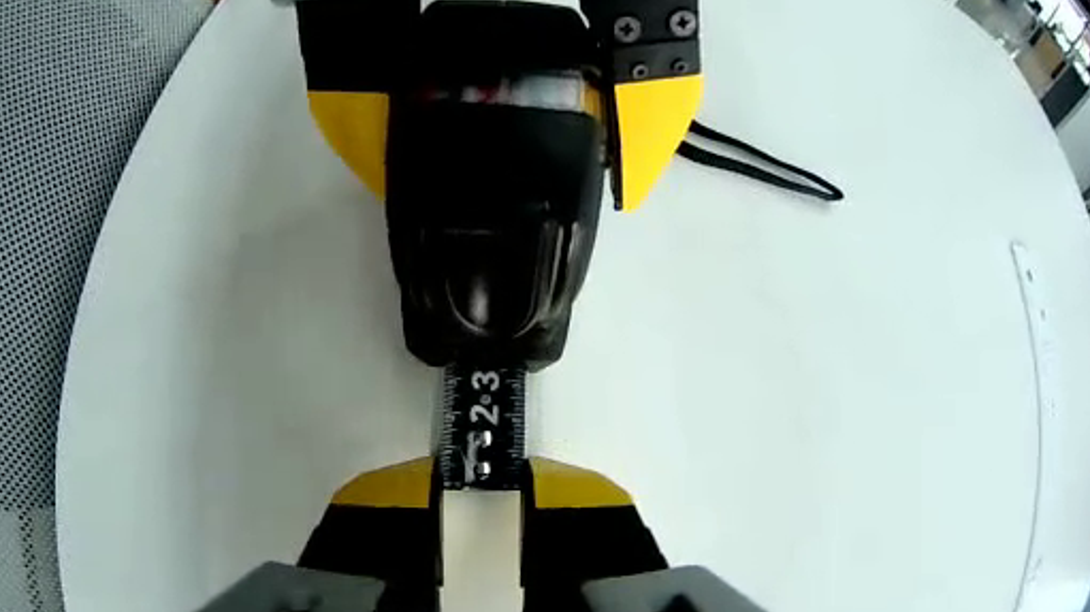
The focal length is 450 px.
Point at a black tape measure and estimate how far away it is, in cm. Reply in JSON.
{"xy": [481, 448], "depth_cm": 11.6}
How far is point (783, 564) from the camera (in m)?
0.101
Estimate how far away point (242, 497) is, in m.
0.115
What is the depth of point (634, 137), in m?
0.100
